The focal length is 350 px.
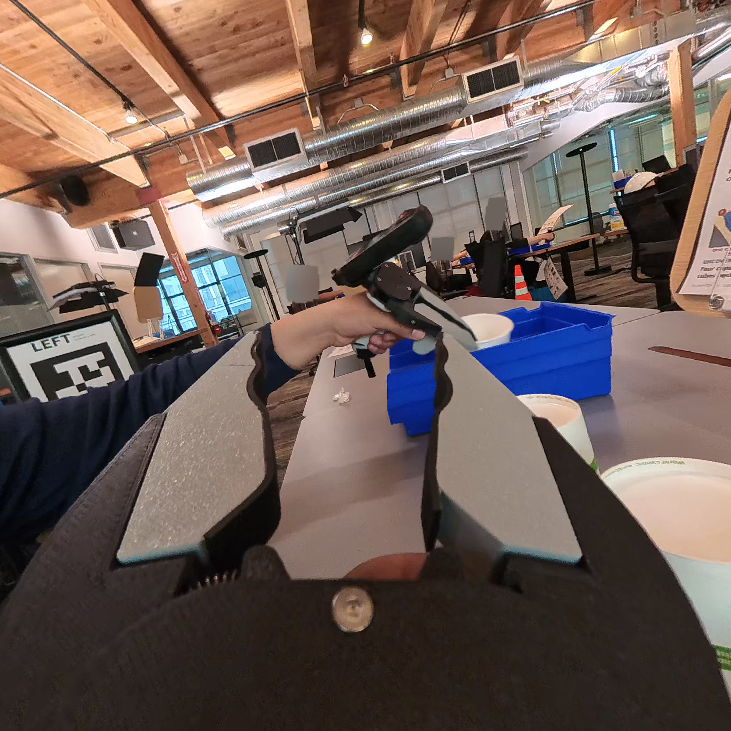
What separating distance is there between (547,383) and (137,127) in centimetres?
518.4

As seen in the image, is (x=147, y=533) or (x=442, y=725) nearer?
(x=442, y=725)

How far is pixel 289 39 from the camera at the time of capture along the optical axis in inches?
136.38

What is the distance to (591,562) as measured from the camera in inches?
2.40

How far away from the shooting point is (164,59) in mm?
2930

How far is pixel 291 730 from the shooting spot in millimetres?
39

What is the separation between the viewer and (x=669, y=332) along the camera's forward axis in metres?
0.606

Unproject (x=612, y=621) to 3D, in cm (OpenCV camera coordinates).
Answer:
(3.6, 3.8, 5.4)

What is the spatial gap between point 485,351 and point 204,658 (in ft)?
1.418

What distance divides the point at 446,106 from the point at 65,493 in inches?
205.53

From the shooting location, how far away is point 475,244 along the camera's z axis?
4532 mm

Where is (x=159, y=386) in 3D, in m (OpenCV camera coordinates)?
(-0.241, 0.026, 0.401)

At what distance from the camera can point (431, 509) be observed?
73 mm

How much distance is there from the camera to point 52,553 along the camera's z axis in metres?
0.057

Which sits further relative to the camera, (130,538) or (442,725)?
(130,538)

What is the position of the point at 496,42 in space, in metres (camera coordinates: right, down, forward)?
(1.588, -3.946, 4.409)

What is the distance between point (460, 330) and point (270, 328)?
23.1 cm

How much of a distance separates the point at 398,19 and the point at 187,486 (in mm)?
5173

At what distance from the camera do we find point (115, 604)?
0.052 meters

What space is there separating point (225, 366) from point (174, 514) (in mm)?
51
